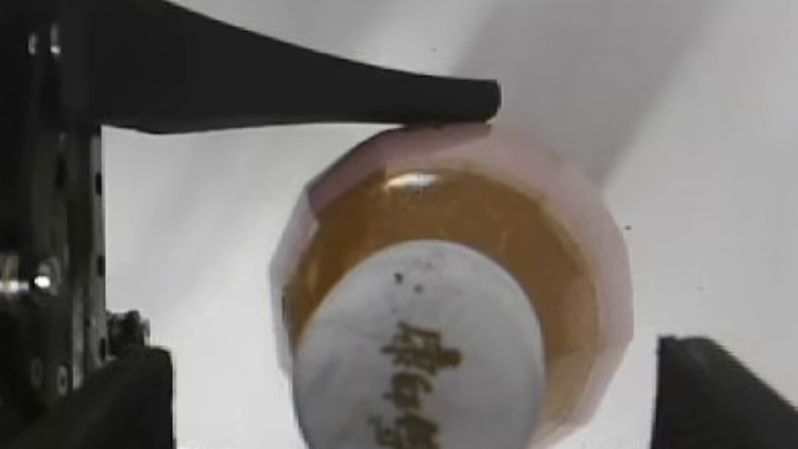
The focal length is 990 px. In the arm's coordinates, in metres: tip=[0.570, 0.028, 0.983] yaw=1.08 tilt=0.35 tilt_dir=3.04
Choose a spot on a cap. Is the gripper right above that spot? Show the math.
Cap: at (421, 382)
Where the gripper would land: (416, 415)
Error right in the image ≈ 0.002 m
Error up in the image ≈ 0.005 m
Image right, in the arm's axes = (cos(yaw), sin(yaw)) = (cos(1.08), sin(1.08)) = (0.471, 0.882)
Image up, in the arm's axes = (-sin(yaw), cos(yaw)) = (-0.882, 0.471)
Move = error right * image right + error up * image up = 0.002 * (0.471, 0.882) + 0.005 * (-0.882, 0.471) = (-0.003, 0.004) m
Goal = tip + move = (0.570, 0.028) + (-0.003, 0.004) = (0.567, 0.032) m
Length of the move = sqrt((-0.003)^2 + 0.004^2) = 0.005 m
Lined up (within 0.02 m)? 0.005 < 0.02, so yes
